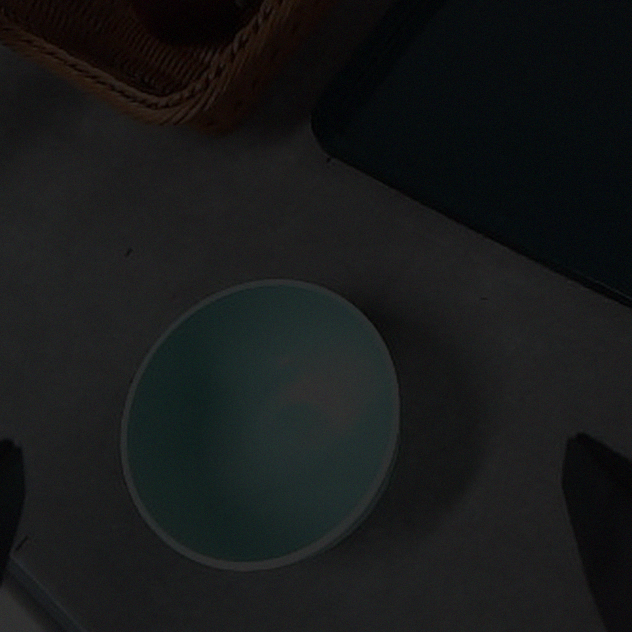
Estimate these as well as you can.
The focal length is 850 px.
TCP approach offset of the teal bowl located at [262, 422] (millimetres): 242
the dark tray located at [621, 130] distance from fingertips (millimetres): 336
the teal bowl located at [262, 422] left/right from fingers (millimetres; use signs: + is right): -15
